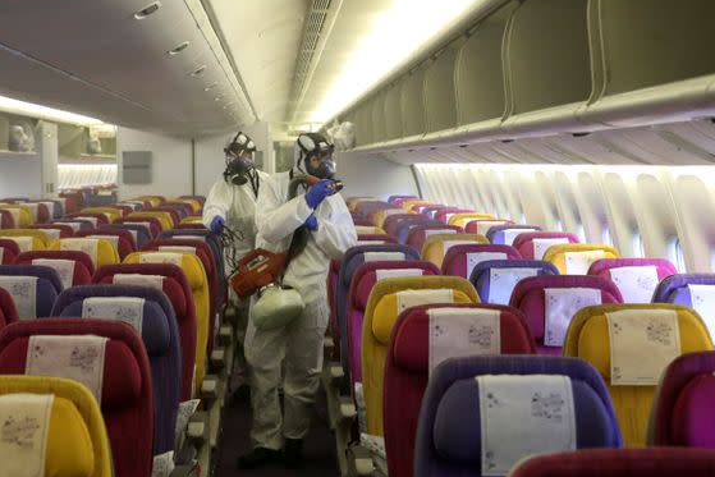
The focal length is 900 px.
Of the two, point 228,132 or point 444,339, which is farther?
point 228,132

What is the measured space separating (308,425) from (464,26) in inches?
116

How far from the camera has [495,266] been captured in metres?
5.19

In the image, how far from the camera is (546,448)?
2367 millimetres

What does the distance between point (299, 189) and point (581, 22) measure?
84.8 inches

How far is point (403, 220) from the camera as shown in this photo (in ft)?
34.0

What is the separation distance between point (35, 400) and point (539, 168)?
9546 millimetres

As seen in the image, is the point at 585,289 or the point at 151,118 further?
the point at 151,118

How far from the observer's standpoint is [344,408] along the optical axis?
15.8 feet

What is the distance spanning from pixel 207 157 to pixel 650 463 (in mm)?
18949

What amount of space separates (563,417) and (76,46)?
4.66m

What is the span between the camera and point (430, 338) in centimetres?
323

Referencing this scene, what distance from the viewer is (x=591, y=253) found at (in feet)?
21.5

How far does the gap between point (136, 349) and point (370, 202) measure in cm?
1196

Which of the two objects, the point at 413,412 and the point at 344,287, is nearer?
the point at 413,412

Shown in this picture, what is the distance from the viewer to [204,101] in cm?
1154

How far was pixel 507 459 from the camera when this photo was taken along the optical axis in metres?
2.41

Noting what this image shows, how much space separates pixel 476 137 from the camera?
6764 millimetres

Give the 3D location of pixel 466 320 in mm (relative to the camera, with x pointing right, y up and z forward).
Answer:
(386, -291, 3235)

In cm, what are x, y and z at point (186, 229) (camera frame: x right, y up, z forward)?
(-170, 9, 884)

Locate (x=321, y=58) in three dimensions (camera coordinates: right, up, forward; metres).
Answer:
(-0.50, 2.49, 12.40)

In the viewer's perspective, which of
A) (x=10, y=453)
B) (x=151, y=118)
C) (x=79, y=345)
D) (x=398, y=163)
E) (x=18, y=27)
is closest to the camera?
(x=10, y=453)

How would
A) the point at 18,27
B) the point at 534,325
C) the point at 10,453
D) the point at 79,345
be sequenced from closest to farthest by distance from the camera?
the point at 10,453 → the point at 79,345 → the point at 534,325 → the point at 18,27
